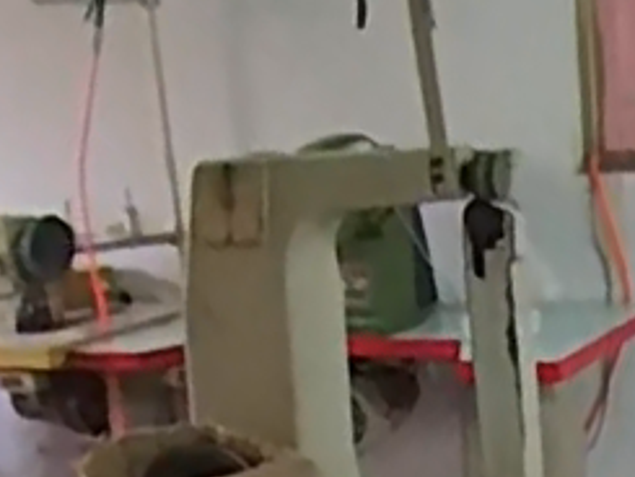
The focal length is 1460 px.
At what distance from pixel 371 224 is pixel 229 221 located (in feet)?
5.067

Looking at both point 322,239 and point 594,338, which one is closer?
point 322,239

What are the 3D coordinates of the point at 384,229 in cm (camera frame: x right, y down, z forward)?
(13.5, -1.8, 294.9)

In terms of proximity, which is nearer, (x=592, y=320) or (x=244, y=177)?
(x=244, y=177)

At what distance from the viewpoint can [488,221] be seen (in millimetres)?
1311

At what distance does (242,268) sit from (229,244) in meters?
0.025

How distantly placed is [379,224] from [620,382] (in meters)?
0.578

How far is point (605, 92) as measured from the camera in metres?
2.894

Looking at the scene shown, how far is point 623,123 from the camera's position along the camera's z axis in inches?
114.38

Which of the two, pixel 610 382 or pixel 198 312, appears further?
pixel 610 382

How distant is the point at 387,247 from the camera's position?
116.03 inches

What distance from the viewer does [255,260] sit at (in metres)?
1.389

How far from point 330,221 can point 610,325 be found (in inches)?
63.89

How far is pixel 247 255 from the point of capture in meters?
1.390

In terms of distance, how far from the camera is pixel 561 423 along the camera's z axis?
2.856m

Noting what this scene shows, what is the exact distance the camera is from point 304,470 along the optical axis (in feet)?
4.165

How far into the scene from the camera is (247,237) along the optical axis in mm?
1372

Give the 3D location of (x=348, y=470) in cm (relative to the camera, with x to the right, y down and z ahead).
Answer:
(3.0, 22.5, 141.9)

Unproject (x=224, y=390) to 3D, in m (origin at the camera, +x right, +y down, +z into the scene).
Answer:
(-0.088, 0.145, 1.407)

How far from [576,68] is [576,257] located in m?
0.382

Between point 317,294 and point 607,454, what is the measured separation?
1.628 m
